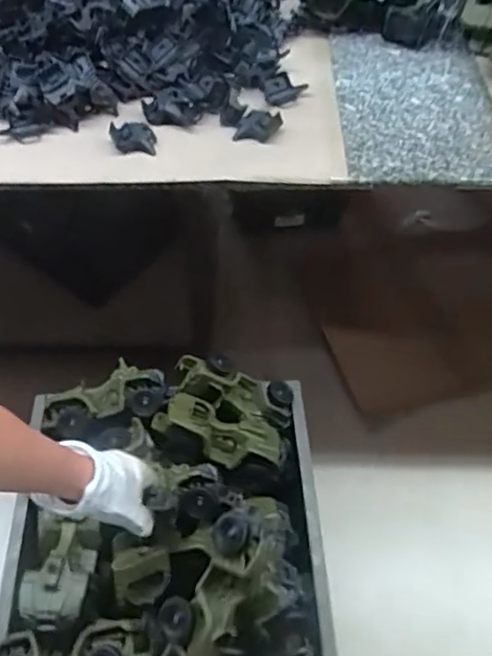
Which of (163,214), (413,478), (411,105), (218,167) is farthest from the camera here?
(163,214)

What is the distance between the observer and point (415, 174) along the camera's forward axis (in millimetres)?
742

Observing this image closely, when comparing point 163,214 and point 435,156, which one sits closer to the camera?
point 435,156

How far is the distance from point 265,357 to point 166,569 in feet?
2.15

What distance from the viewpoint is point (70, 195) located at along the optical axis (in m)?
1.38

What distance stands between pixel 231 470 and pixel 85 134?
0.51 meters

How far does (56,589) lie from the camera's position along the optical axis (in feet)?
2.37

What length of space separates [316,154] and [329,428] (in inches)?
27.81

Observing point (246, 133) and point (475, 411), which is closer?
point (246, 133)

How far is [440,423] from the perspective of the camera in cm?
129.8

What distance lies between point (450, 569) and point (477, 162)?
77.1 centimetres

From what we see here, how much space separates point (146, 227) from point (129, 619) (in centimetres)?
89.4

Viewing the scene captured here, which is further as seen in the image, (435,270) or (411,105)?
(435,270)

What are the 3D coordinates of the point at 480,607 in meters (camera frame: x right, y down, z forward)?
(0.414, 0.491, 1.105)

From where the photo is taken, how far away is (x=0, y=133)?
76.9 centimetres

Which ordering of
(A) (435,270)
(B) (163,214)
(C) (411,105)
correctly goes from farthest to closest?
(A) (435,270) > (B) (163,214) > (C) (411,105)

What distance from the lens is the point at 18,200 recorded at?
4.566 ft

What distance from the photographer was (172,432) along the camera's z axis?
0.86 meters

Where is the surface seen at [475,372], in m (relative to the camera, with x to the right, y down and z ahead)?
(0.504, 0.094, 1.339)

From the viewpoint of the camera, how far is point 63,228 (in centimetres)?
142.3

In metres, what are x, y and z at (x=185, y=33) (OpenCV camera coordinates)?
(-0.084, -0.415, 0.822)

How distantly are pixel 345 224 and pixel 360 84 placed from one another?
75.4cm

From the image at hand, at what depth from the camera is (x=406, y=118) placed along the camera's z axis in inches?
31.33
